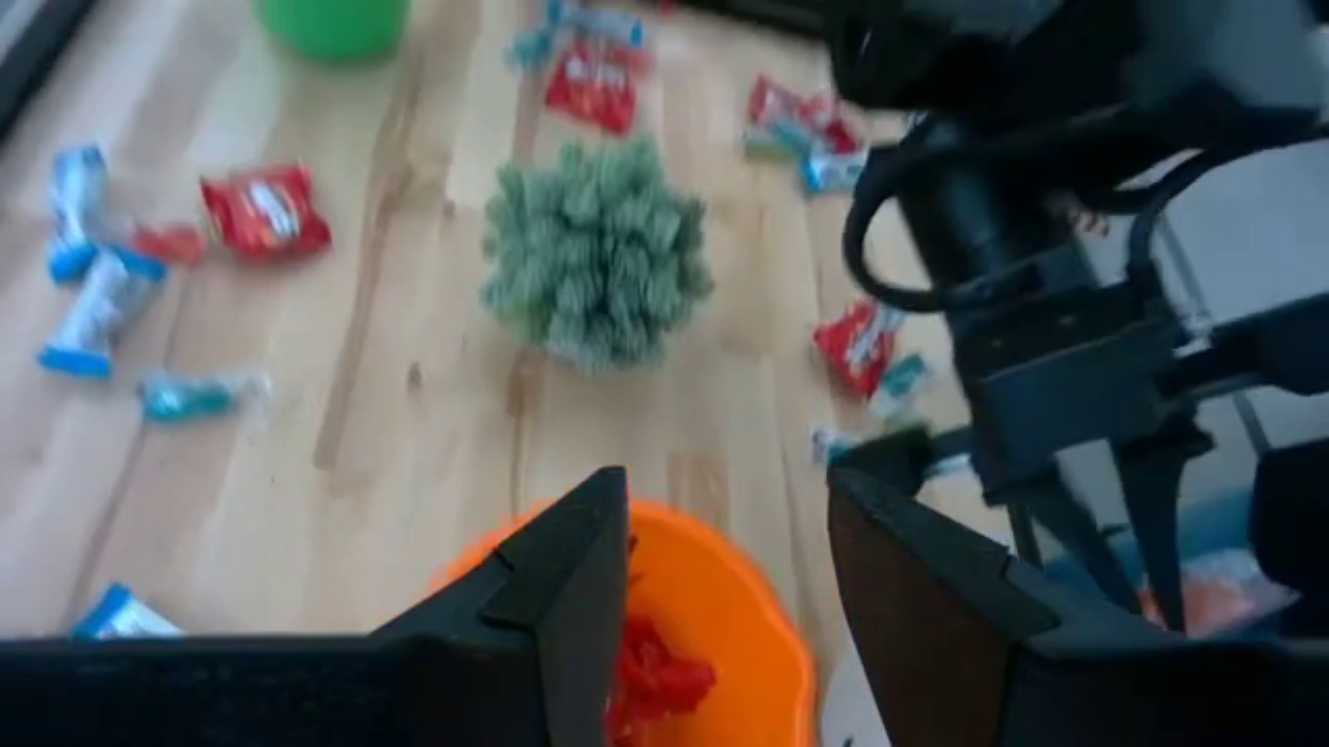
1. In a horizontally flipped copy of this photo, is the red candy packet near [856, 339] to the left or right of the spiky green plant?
Left.
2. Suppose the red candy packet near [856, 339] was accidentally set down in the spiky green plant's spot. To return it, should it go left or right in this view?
Right.
